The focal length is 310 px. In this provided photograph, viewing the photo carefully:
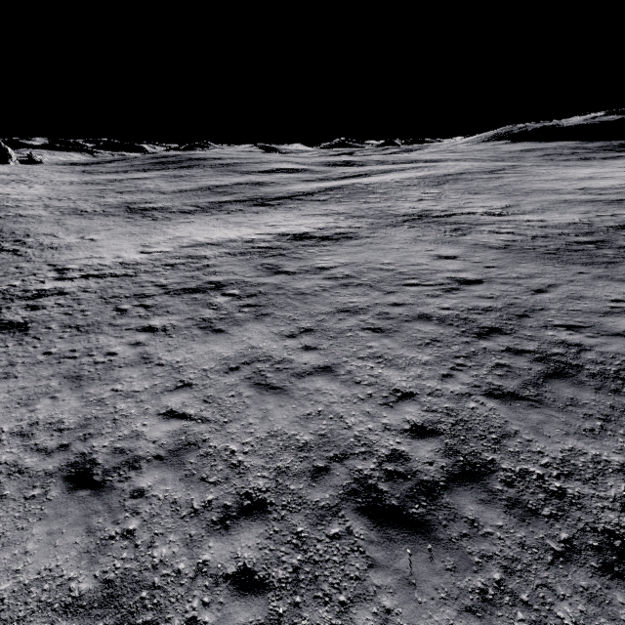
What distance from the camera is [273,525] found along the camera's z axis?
5.27 meters

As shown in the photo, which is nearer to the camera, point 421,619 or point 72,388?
point 421,619

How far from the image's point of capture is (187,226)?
28.4m

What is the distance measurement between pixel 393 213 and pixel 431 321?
1707 centimetres

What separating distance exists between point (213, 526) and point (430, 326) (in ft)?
26.2

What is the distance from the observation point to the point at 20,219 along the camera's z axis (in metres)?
30.8

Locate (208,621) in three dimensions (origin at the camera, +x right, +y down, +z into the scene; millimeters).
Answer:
(-1424, 4231, 4277)

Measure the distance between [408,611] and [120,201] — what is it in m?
46.7

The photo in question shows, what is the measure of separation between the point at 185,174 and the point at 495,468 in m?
78.6

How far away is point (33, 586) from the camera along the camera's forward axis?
15.6ft

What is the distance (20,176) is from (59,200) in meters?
41.9

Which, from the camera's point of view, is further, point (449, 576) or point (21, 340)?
point (21, 340)

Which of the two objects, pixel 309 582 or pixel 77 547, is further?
pixel 77 547

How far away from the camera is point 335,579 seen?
4.60m

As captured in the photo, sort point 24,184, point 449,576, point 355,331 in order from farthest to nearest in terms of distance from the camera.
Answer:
point 24,184 → point 355,331 → point 449,576

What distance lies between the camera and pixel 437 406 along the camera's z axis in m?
7.21

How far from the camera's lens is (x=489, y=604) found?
13.9 ft

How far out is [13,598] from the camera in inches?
182

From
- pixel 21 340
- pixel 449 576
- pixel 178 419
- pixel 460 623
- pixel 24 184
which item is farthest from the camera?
pixel 24 184

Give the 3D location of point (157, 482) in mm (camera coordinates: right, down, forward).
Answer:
(-3005, 3308, 6066)

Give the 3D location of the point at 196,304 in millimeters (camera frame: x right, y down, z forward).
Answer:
(-4875, -350, 13164)

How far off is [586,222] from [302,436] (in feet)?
66.1

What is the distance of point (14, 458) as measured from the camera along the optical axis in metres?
6.79
